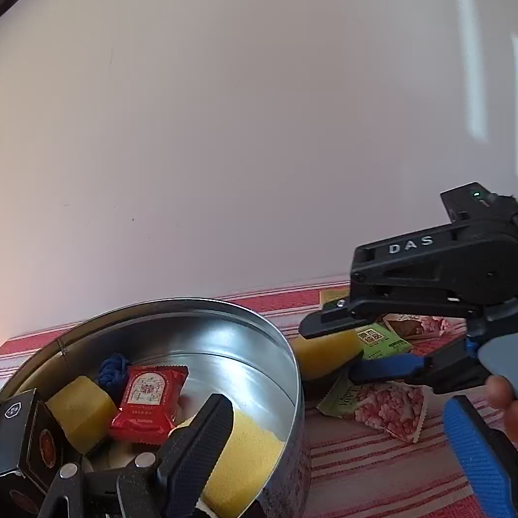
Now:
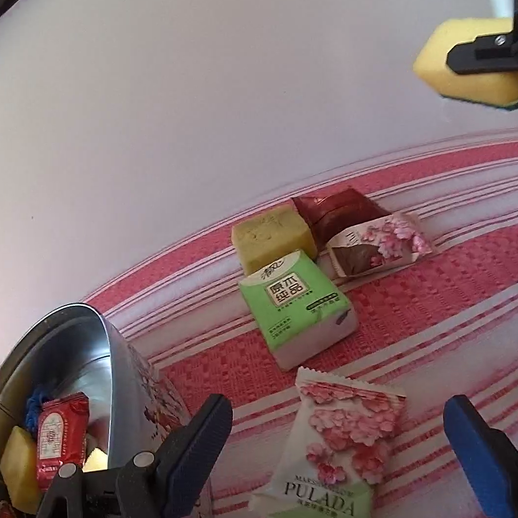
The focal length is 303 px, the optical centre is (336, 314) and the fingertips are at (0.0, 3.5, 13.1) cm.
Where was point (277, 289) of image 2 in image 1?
[364, 336]
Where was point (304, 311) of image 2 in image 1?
[388, 347]
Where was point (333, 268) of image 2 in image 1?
[393, 331]
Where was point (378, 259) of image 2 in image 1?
[419, 330]
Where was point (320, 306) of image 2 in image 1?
[396, 345]
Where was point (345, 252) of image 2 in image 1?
[397, 324]
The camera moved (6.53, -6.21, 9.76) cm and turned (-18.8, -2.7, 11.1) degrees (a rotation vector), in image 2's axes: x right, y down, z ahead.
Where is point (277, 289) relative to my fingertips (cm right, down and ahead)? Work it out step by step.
In image 1: (364, 336)
Lens distortion: small
Corrected for the turn = (364, 336) rotated by (18.8, 2.7, -11.1) degrees = (374, 228)
Parallax in x = 374 - 277 = 97 px
Pixels from centre = 374 - 336 = 38 px
Depth = (focal length · move right - pixels from centre · move ahead) / parallax = (303 · 6.53 - 38 · 9.76) / 97 = (1978.59 - 370.88) / 97 = 1607.71 / 97 = 16.6 cm
Right of the camera = (x - centre x) · depth / focal length = (277 - 336) · 16.6 / 303 = -3.2 cm
Down from the camera = (y - centre y) · depth / focal length = (289 - 314) · 16.6 / 303 = -1.4 cm
Offset = (right, down, depth) - fingertips = (-3.2, -1.4, 16.6) - (0.0, 3.5, 13.1) = (-3.2, -4.9, 3.5) cm
Is that point where the fingertips would close? no
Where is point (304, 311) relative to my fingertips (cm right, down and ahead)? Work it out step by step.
In image 1: (388, 347)
Lens distortion: small
Corrected for the turn = (388, 347) rotated by (18.8, 2.7, -11.1) degrees = (400, 234)
Parallax in x = 400 - 304 = 96 px
Pixels from centre = 400 - 336 = 64 px
Depth = (focal length · move right - pixels from centre · move ahead) / parallax = (303 · 6.53 - 64 · 9.76) / 96 = (1978.59 - 624.64) / 96 = 1353.95 / 96 = 14.1 cm
Right of the camera = (x - centre x) · depth / focal length = (304 - 336) · 14.1 / 303 = -1.5 cm
Down from the camera = (y - centre y) · depth / focal length = (311 - 314) · 14.1 / 303 = -0.1 cm
Offset = (right, down, depth) - fingertips = (-1.5, -0.1, 14.1) - (0.0, 3.5, 13.1) = (-1.5, -3.6, 1.0) cm
Is that point where the fingertips would close? no
